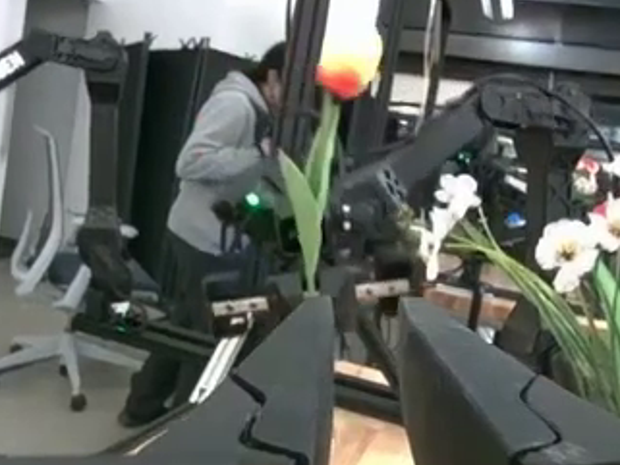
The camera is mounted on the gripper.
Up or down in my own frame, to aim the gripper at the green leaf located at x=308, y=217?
Shift down.

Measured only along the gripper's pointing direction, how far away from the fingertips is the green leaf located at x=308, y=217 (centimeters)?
Something like 38.8 centimeters.

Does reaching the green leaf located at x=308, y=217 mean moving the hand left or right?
Left.

